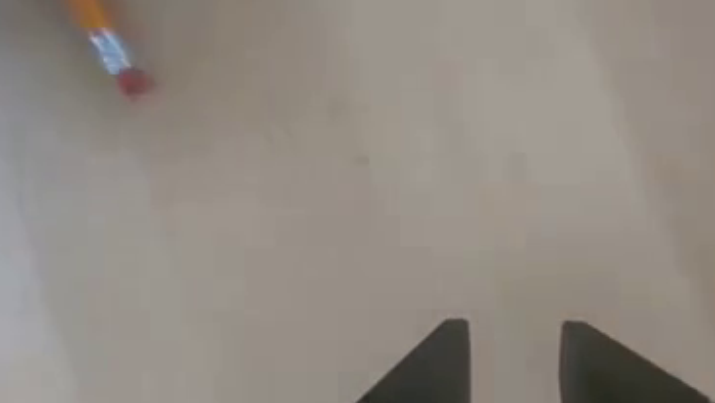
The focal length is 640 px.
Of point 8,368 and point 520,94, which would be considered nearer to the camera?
point 520,94

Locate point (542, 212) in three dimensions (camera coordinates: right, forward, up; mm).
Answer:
(50, 168, -3)

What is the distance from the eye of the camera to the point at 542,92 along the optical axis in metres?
0.171

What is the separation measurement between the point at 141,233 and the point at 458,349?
148 mm

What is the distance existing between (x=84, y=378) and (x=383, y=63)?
5.44 inches

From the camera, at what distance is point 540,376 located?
16.4cm

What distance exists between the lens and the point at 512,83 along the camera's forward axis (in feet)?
0.570

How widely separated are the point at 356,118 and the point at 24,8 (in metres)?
0.125

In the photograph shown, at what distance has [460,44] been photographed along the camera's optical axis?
0.591ft

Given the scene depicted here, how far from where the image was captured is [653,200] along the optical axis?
6.19 inches

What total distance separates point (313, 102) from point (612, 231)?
94 millimetres

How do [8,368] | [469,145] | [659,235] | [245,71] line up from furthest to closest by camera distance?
[8,368] > [245,71] > [469,145] > [659,235]

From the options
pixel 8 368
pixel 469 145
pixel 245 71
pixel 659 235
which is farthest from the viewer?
pixel 8 368

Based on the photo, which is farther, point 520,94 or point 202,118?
point 202,118

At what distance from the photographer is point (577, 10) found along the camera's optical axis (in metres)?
0.169

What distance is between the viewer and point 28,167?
0.757 feet

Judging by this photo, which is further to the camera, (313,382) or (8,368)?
(8,368)

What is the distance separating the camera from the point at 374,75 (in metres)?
0.189

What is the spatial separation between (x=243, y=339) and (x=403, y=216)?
62mm

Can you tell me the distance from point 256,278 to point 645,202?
0.375ft

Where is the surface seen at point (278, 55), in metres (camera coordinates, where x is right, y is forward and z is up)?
(-0.023, 0.201, 0.043)

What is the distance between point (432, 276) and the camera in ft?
0.582

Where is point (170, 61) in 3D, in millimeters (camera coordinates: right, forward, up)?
(-57, 214, 43)
